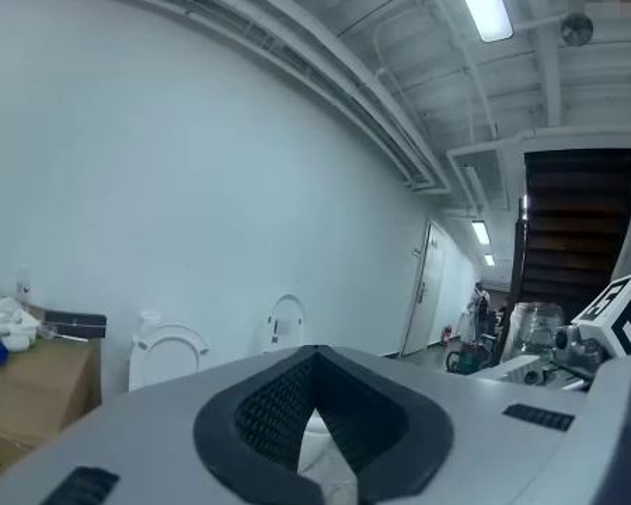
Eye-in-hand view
**Question:** What distance is pixel <334, 401> from the camera at? Use a full sentence.
**Answer:** Pixel <334, 401> lies at roughly 0.1 m from the camera.

**Question:** Depth of pixel <345, 73> from the viewer? Use a full sentence.
**Answer:** Pixel <345, 73> is at a depth of 1.3 m.

**Question:** How much distance separates the camera from pixel <474, 124>? Use a full sentence.
**Answer:** The image puts pixel <474, 124> at a depth of 1.5 m.

**Question:** Pixel <502, 289> is it farther from camera than pixel <206, 213>? True or false?
**Answer:** True

**Question:** I want to know how far pixel <211, 230> is from the camera. Use a full sentence.
**Answer:** The distance from the camera to pixel <211, 230> is 1.1 m.

